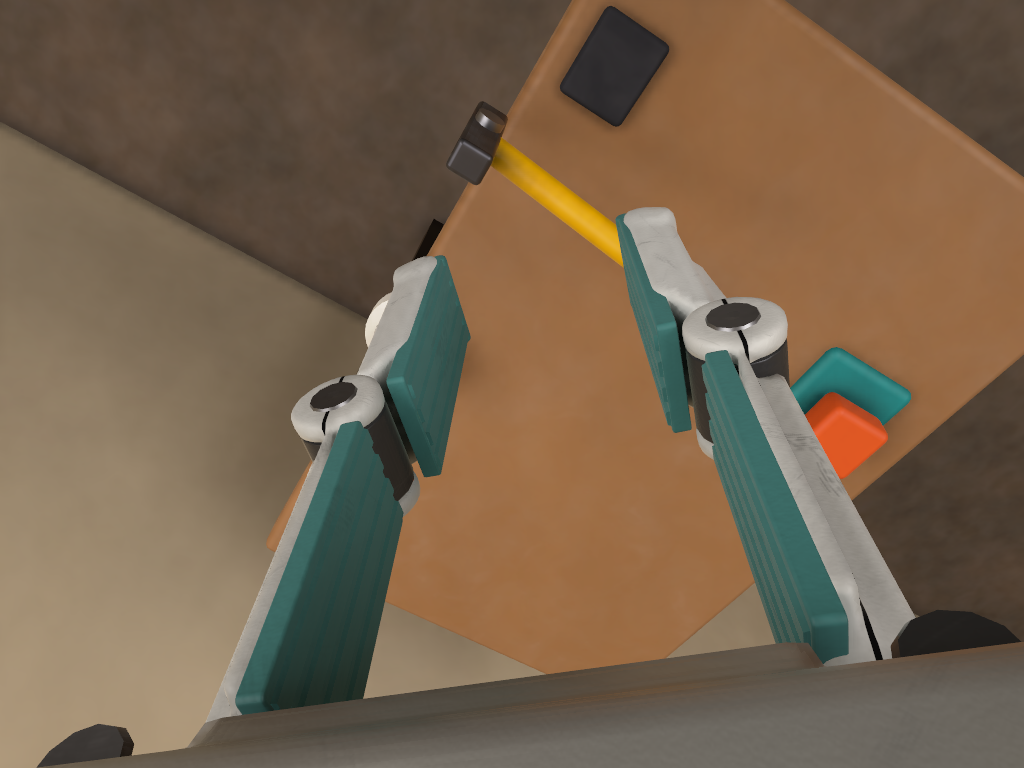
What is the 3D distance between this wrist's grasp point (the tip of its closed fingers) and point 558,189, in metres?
0.242

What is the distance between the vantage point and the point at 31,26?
1.206 m

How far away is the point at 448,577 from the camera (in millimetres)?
696

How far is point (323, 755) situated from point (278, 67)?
1.329 m

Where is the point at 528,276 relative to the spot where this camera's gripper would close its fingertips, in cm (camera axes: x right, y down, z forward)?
(0.5, -5.9, 35.2)

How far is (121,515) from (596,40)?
29.99 inches

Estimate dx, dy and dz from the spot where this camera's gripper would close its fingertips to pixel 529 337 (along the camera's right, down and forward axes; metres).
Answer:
(0.007, -0.018, 0.379)

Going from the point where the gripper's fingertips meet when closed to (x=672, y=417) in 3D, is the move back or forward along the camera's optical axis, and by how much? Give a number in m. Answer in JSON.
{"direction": "back", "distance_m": 0.033}

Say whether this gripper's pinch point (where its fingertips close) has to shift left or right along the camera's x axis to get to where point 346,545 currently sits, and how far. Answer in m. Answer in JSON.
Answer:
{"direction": "left", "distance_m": 0.032}

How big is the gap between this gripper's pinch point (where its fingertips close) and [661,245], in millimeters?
32

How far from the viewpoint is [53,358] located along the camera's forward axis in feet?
3.234

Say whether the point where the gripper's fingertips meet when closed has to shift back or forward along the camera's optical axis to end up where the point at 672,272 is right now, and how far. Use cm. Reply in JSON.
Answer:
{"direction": "back", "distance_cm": 2.8}

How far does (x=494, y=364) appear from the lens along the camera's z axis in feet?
1.855

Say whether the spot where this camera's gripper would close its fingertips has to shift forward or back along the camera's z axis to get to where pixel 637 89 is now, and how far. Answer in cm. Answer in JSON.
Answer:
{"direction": "forward", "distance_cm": 27.3}

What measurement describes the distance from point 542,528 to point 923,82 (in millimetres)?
981

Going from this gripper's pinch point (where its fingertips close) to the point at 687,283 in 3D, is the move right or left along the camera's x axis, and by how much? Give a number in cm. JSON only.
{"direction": "right", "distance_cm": 2.7}

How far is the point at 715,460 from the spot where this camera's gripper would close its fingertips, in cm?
6.1

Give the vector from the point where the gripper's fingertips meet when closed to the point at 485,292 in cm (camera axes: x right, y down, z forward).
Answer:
(-2.6, -4.9, 36.2)

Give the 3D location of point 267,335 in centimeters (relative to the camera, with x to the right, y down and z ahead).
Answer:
(-41.4, -8.2, 125.3)

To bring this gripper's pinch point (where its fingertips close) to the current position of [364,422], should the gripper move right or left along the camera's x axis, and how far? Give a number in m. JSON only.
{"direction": "left", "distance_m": 0.032}
